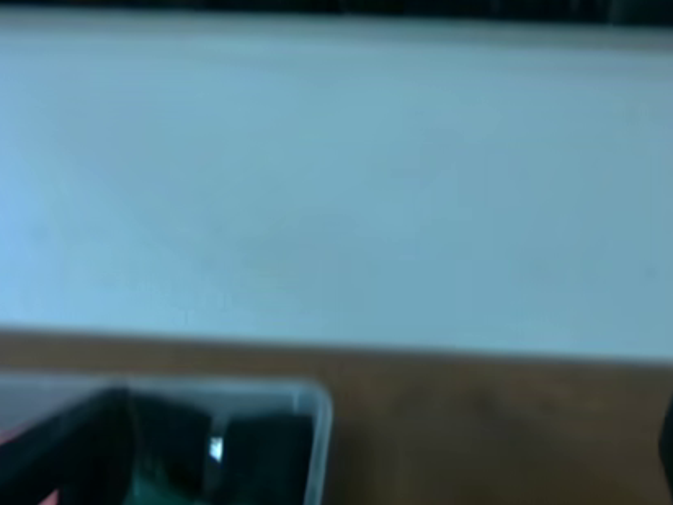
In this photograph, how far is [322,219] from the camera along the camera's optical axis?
0.583m

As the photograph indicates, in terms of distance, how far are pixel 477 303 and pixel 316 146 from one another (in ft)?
0.859

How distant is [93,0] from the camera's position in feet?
1.702

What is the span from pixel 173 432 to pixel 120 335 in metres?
0.337

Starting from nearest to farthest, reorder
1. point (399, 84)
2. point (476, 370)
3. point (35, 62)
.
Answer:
point (399, 84)
point (35, 62)
point (476, 370)

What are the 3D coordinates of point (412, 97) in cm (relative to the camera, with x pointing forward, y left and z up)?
(49.9, -7.4, 14.9)

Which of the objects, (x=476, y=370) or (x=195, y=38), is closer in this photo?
(x=195, y=38)

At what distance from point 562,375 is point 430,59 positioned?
405 mm

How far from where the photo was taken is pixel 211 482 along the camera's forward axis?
0.389 meters

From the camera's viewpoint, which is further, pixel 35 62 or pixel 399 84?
pixel 35 62

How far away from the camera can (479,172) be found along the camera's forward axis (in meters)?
0.530

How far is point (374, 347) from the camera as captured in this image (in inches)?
26.34

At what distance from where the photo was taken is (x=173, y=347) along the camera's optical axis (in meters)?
0.695

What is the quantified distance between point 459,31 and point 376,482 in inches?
16.99

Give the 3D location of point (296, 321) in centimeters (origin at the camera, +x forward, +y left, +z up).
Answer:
(66.2, 4.6, -8.4)

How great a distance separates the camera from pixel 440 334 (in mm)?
644

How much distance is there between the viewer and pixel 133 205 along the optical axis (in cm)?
60.9

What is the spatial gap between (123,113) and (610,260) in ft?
1.773

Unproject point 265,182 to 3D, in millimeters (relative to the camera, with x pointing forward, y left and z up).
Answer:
(569, 72, 74)

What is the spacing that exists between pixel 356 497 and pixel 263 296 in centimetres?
25.2

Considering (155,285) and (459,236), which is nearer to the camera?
(459,236)

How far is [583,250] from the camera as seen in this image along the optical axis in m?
0.560

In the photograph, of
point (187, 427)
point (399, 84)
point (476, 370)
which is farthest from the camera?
point (476, 370)
